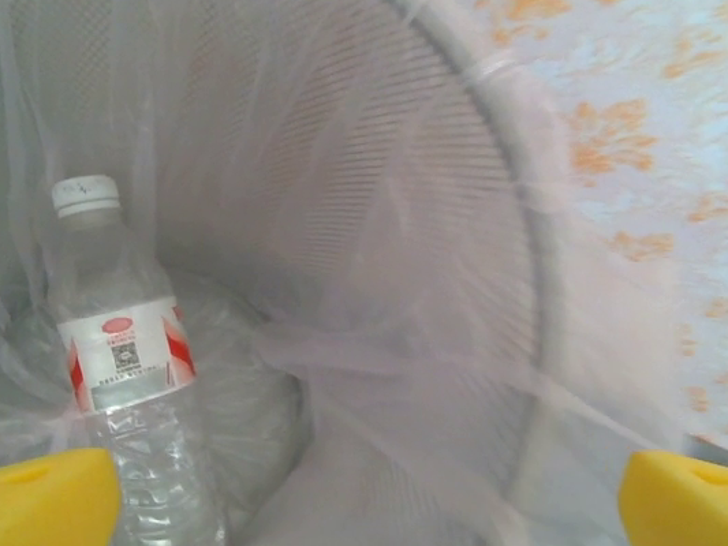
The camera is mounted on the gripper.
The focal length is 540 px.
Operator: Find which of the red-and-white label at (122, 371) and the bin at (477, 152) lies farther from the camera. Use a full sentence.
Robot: Depth comparison of the red-and-white label at (122, 371) and the bin at (477, 152): the farther is the red-and-white label.
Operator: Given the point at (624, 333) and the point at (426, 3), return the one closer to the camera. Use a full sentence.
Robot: Between the point at (624, 333) and the point at (426, 3), the one that comes first in depth is the point at (624, 333).
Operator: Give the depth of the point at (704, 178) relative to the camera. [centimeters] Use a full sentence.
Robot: The point at (704, 178) has a depth from the camera of 26.4 centimetres.
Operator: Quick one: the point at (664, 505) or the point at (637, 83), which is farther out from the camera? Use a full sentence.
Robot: Of the point at (637, 83) and the point at (664, 505), the camera is farther from the point at (637, 83).
